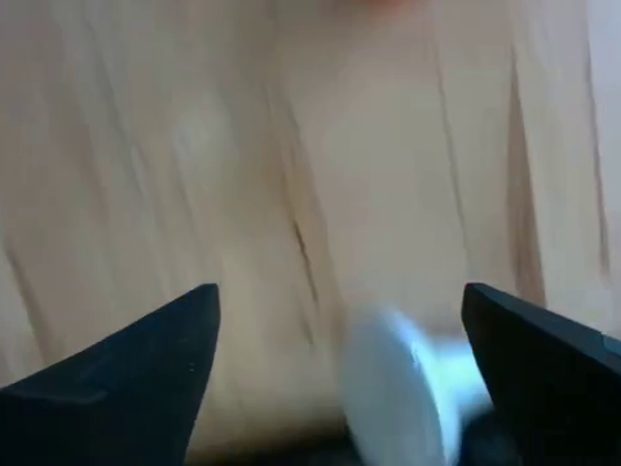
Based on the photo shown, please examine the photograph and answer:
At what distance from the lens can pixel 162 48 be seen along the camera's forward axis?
0.239 metres

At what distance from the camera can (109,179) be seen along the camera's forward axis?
24.9 cm

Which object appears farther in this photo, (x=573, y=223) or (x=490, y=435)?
(x=573, y=223)

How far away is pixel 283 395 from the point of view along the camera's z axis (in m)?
0.276

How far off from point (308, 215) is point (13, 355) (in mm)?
205

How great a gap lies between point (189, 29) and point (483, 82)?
0.175 m

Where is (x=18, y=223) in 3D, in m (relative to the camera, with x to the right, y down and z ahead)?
(-0.174, -0.006, 0.251)

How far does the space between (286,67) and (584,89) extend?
0.597 ft

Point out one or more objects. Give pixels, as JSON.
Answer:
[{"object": "smooth white lightbulb", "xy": [395, 390]}]

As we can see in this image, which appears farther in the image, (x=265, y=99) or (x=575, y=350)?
(x=265, y=99)

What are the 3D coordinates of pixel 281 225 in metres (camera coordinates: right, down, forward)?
(-0.018, -0.004, 0.259)

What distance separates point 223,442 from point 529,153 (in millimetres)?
271

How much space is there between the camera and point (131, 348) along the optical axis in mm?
70

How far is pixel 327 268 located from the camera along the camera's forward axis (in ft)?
0.866

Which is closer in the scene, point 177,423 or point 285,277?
point 177,423

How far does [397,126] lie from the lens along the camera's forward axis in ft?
0.828

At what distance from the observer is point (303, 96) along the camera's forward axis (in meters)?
0.247

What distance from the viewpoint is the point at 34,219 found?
251 millimetres
